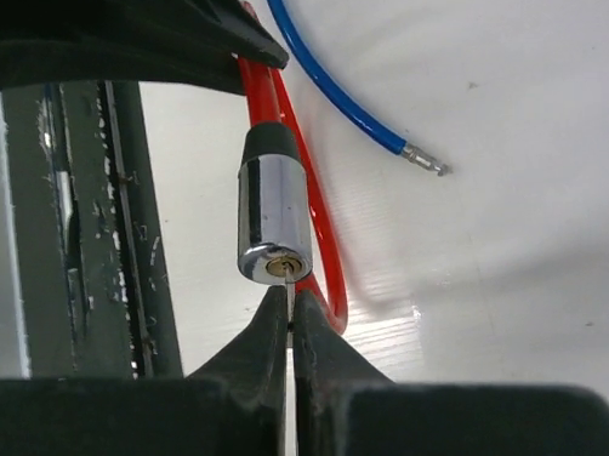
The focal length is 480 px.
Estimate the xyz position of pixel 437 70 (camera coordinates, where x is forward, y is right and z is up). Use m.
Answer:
(0.338, 0.093, 0.110)

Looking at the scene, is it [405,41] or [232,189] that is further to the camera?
[232,189]

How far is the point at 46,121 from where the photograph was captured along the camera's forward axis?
1.493ft

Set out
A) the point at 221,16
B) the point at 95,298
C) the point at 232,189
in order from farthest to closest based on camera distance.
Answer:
1. the point at 95,298
2. the point at 232,189
3. the point at 221,16

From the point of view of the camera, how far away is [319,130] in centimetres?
36.2

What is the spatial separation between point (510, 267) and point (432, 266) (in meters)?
0.049

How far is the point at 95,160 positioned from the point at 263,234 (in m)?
0.342

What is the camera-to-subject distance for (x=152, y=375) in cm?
40.2

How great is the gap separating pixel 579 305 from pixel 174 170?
31.7 centimetres

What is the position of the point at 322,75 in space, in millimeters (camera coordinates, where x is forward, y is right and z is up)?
(357, 13, 113)

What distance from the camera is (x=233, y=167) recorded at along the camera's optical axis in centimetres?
38.4

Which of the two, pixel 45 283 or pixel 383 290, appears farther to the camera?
pixel 45 283

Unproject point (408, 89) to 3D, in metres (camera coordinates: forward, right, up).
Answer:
(0.344, 0.074, 0.099)

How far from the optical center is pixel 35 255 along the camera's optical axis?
17.40 inches

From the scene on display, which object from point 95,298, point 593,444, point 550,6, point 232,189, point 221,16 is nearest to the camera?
point 593,444

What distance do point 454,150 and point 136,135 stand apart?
280 millimetres

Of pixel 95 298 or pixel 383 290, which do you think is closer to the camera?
pixel 383 290

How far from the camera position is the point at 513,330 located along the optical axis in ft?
0.995

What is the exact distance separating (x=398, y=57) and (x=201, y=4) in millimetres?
198

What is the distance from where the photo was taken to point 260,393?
0.228ft

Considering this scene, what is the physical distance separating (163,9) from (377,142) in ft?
0.655

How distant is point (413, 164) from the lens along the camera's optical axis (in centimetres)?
33.6

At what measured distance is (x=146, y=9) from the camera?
16.5cm
